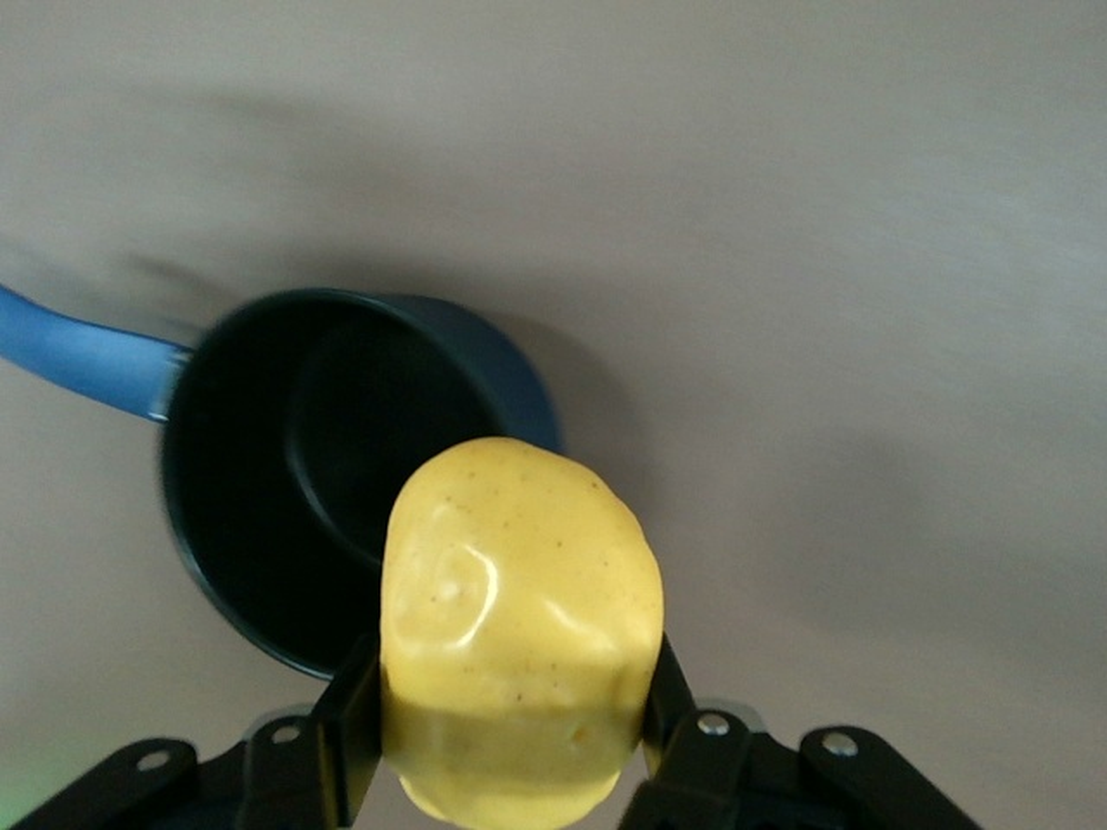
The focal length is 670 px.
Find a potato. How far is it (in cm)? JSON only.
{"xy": [521, 587], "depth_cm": 12.5}
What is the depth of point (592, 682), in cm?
12.6
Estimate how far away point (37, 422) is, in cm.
40.3
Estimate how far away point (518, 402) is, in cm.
26.4
